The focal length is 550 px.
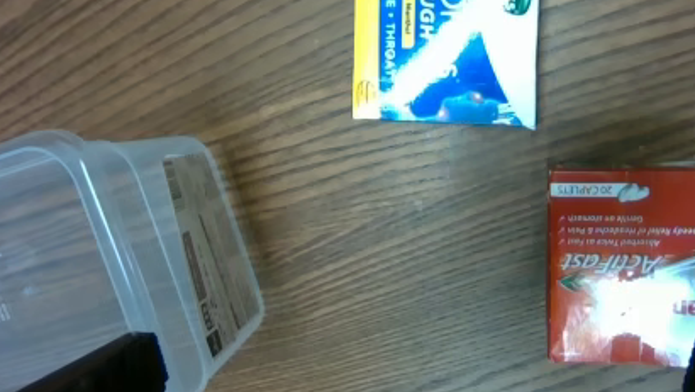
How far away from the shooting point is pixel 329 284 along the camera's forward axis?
301 millimetres

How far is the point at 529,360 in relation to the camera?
27.5 cm

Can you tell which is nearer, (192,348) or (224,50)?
(192,348)

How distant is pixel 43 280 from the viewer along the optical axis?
360 millimetres

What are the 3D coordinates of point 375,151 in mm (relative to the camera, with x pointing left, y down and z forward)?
(-15, -23, 278)

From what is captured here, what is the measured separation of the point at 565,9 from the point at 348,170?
131 millimetres

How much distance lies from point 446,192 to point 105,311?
0.218m

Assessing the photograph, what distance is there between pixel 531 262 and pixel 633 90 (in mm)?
94

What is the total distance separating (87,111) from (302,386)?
19.6 centimetres

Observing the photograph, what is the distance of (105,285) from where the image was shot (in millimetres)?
347

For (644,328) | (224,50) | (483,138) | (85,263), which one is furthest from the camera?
(85,263)

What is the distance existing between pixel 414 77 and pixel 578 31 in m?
0.079

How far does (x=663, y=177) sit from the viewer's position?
21.0cm

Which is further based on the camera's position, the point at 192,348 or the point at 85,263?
the point at 85,263

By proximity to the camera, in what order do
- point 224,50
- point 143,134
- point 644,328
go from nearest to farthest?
1. point 644,328
2. point 224,50
3. point 143,134

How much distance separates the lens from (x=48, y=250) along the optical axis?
0.355 metres

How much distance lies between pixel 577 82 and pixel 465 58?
0.058 metres

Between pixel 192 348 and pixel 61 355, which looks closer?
pixel 192 348

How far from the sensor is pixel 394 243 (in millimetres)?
285

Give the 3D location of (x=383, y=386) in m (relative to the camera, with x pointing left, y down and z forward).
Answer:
(-0.021, 0.102, 0.303)

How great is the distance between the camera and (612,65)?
234 mm

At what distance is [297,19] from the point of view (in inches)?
10.90

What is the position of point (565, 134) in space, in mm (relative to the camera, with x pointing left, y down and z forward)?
(-103, -29, 247)
